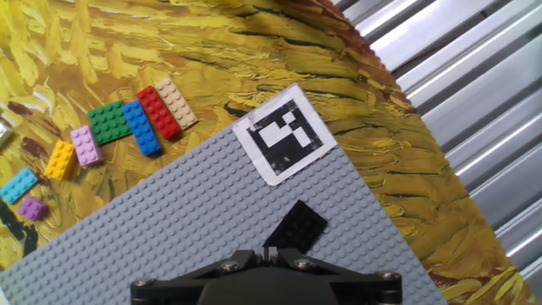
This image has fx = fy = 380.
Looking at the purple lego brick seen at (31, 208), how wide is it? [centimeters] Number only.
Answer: 1.9
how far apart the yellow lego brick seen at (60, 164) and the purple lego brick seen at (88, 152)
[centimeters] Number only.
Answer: 2.5
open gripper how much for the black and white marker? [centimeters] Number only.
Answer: 7.1
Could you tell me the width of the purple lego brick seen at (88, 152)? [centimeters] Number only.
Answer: 1.8
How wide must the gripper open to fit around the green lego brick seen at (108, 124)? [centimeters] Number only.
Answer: 2.9
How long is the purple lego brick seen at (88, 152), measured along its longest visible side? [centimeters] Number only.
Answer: 3.4
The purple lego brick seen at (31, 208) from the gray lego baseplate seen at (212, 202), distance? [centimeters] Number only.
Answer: 15.2
